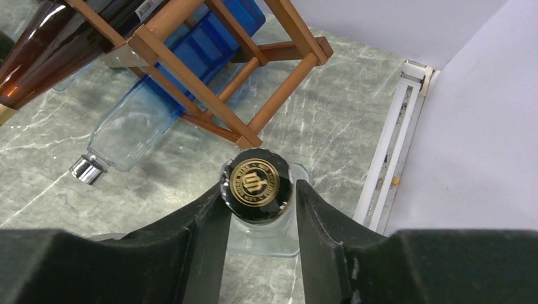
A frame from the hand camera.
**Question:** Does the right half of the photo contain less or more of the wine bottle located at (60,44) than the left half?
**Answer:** Less

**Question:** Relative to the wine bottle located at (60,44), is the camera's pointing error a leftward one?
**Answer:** No

